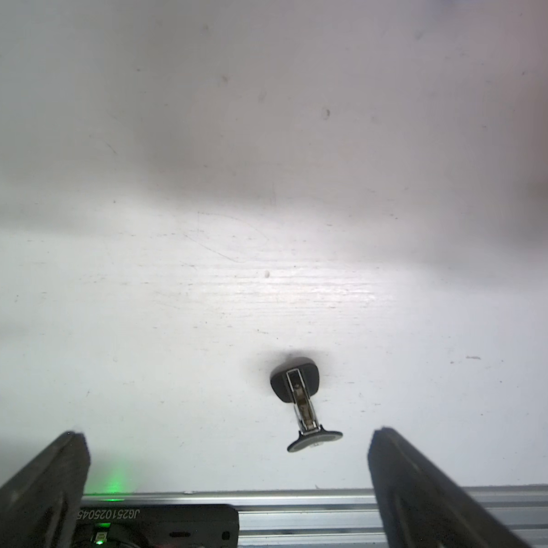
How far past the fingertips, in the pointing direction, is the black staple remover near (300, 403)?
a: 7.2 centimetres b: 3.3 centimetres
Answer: a: 7.2 centimetres
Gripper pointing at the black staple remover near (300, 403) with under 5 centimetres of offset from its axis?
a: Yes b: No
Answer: b: No
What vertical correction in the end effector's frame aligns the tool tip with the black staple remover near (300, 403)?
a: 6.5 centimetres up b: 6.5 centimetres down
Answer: b: 6.5 centimetres down
